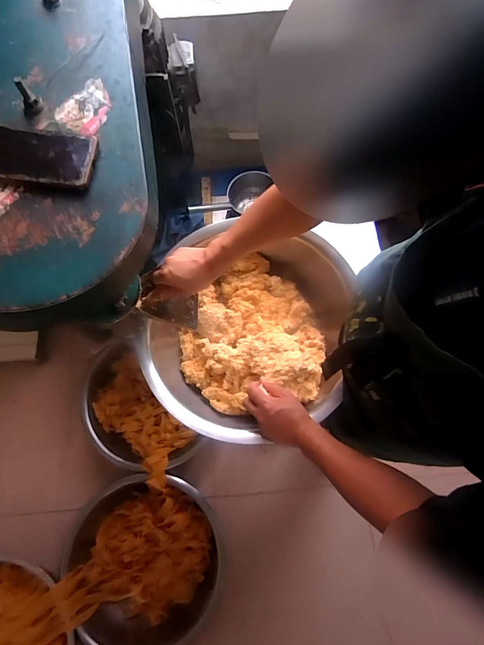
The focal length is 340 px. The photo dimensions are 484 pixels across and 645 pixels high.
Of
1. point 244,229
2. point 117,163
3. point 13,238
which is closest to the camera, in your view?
point 13,238

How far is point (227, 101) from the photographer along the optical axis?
1.02 metres

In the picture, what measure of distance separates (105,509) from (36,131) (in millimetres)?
1270

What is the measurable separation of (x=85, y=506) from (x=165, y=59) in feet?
4.78

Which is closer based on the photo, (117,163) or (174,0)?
(117,163)

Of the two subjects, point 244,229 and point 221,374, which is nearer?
point 244,229

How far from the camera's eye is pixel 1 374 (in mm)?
1476

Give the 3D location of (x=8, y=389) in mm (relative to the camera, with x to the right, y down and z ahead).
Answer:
(-1013, 292, 1473)

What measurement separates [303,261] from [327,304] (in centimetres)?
12.6

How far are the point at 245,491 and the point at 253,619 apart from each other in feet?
1.75

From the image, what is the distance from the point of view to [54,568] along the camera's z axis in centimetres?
114.4

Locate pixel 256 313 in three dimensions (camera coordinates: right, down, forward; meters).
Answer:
(0.033, -0.021, 0.785)

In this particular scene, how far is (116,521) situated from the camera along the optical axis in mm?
1258

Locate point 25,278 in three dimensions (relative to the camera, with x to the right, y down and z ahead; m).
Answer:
(-0.241, -0.049, 0.378)

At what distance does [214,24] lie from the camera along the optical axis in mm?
828

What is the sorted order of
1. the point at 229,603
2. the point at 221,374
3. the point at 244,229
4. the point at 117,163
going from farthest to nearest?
the point at 229,603
the point at 221,374
the point at 244,229
the point at 117,163

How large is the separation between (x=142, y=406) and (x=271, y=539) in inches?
29.26

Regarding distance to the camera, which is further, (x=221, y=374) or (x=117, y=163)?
(x=221, y=374)

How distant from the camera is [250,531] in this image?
1315 millimetres

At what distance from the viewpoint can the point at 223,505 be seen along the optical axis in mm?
1292

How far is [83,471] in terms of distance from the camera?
1.39 meters

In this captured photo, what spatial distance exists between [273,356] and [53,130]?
508 mm

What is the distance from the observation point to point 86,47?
1.553 ft
